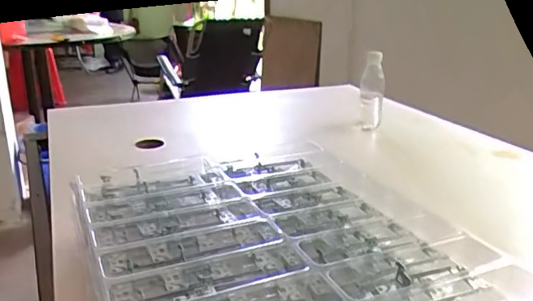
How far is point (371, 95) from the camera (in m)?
1.057
